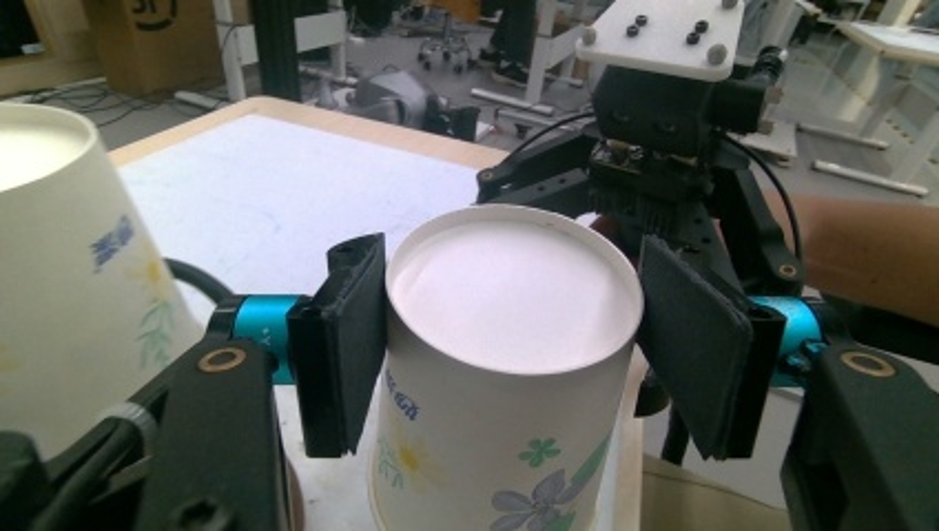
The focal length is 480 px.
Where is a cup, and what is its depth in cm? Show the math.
Location: (517, 293)
Edge pixels: (386, 362), (624, 382)
Size in pixels = sqrt((624 - 386)**2 + (382 - 362)**2) = 239 px
Actual size ~ 4.5 cm
Distance from the camera = focal length * actual size / size in pixels = 480 * 4.5 / 239 = 9.0 cm
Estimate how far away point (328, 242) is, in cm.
41.0
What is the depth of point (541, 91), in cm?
269.3
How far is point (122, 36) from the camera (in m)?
2.023
